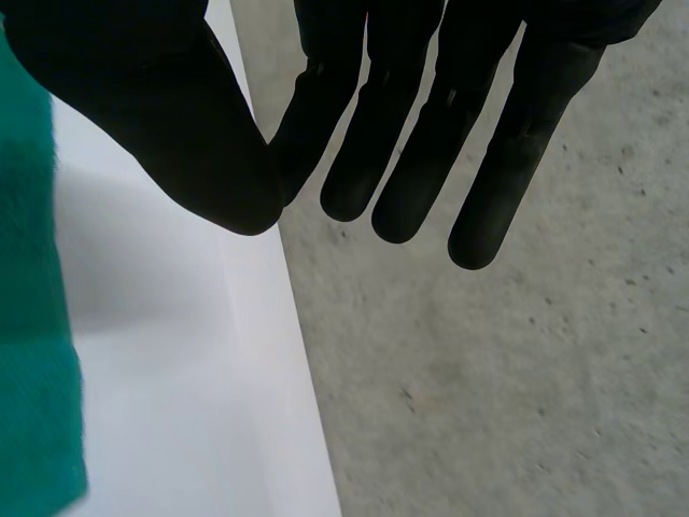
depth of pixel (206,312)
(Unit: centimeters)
About 30.9cm.
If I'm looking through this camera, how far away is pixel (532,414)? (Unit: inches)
About 18.0in.
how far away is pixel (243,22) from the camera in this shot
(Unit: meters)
About 0.553m.
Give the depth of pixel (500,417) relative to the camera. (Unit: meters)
About 0.465m.
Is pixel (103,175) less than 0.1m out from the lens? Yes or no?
No.
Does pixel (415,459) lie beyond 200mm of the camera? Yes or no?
Yes.
